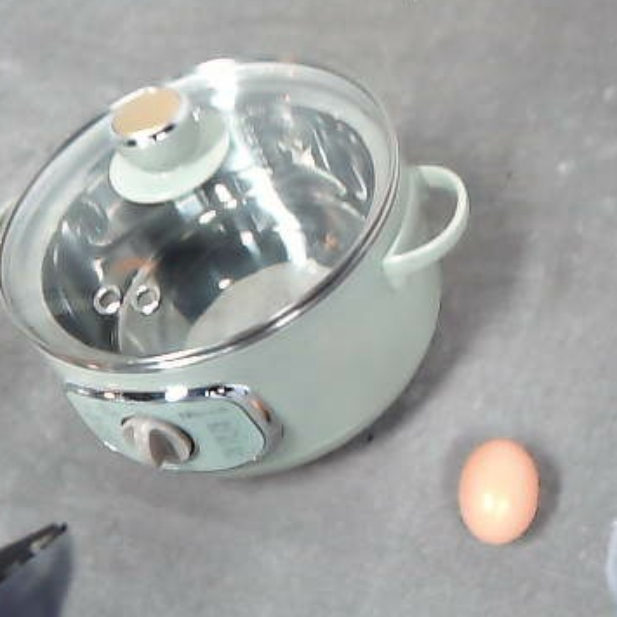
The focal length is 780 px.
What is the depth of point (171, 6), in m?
0.852
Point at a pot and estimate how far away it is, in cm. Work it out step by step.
Location: (311, 379)
Endpoints: (84, 422), (385, 112)
Size in the image = √((385 - 84)² + (422 - 112)²) = 432 px
Actual size ≈ 24.0 cm
Depth = focal length × actual size / size in the image = 780 × 24.0 / 432 = 43.3 cm
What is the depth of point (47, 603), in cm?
11.5
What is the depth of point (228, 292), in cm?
54.8
